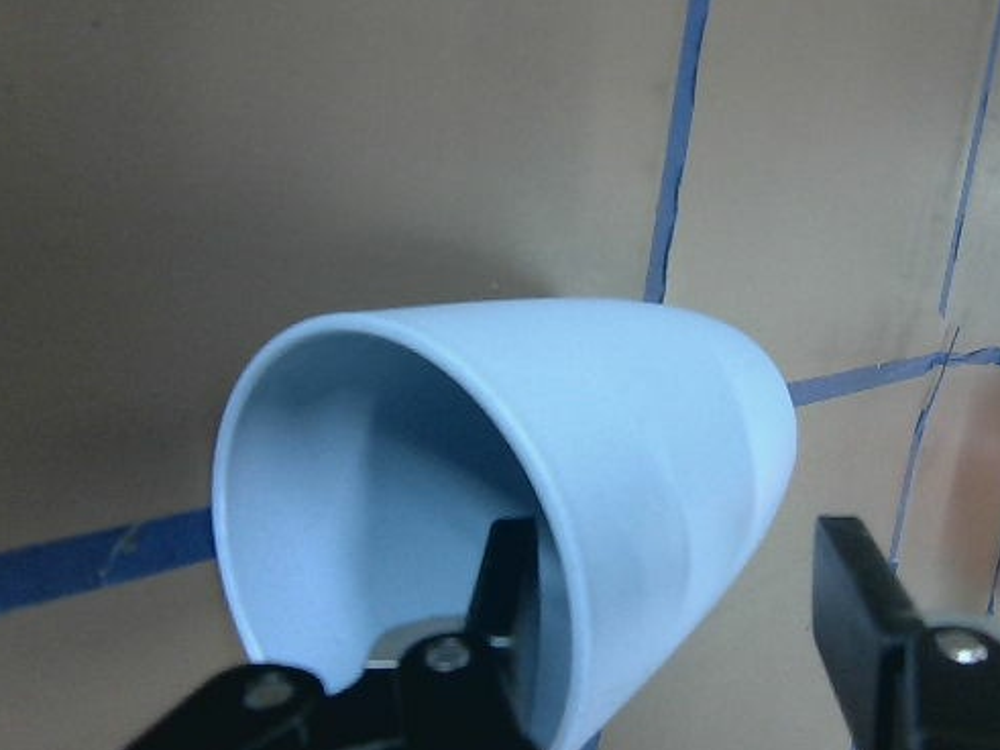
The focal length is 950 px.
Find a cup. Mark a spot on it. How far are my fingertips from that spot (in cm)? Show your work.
Where the fingertips would meet: pixel (682, 568), depth ≈ 15.9 cm
Cup: pixel (626, 422), depth ≈ 14.6 cm
Ahead = object depth - fingertip depth = 14.6 - 15.9 = -1.3 cm
Right of the fingertips ≈ -1.0 cm
Down from the fingertips ≈ -2.5 cm
Distance = √(ahead² + right² + down²) = √((-1.3)² + (-1.0)² + (-2.5)²) = 3.0 cm
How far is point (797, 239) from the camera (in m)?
0.322
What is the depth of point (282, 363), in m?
0.154
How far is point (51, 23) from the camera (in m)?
0.132
